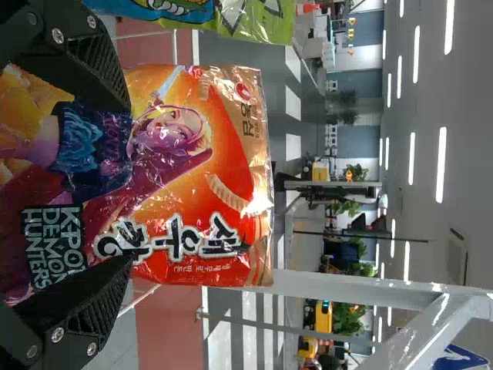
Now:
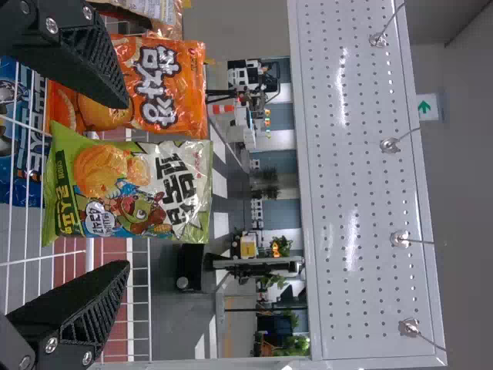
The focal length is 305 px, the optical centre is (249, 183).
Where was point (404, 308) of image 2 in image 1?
out of view
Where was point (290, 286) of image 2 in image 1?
[362, 214]
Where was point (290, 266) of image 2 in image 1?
[368, 191]
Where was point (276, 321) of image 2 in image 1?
[343, 247]
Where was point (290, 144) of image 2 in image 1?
[374, 62]
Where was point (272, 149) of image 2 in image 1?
[353, 68]
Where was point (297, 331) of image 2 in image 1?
[364, 259]
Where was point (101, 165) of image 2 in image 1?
out of view
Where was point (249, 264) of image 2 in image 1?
[322, 187]
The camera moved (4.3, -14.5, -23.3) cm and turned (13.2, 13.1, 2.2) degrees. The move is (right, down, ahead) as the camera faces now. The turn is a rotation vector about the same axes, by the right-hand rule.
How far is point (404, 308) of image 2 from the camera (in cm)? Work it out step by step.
Same point in image 1: out of view, so can't triangulate
Estimated depth ≈ 43.9 cm
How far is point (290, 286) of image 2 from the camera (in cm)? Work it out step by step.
Same point in image 1: (362, 214)
Lens distortion: small
Corrected for the turn = (362, 214) rotated by (-13.2, -13.1, -2.2) degrees = (293, 281)
Parallax in y = 281 - 286 = -5 px, too small to triangulate
Estimated depth ≈ 570.1 cm
